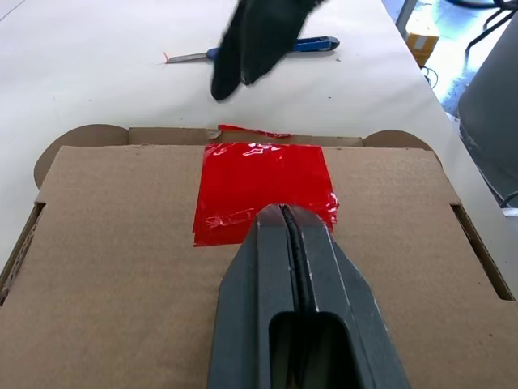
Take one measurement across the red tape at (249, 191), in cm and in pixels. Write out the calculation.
Actual size: about 4.9 cm
Opposite edges: (198, 196), (332, 184)
Size in pixels = sqrt((332 - 198)^2 + (196 - 184)^2) = 135 px
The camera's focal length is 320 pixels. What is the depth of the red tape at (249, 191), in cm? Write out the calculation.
Distance = focal length * actual size / size in pixels = 320 * 4.9 / 135 = 11.6 cm
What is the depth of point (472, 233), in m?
0.109
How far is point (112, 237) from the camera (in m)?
0.101
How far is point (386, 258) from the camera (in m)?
0.102
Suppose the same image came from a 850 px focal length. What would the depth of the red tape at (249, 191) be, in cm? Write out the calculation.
Distance = focal length * actual size / size in pixels = 850 * 4.9 / 135 = 30.9 cm
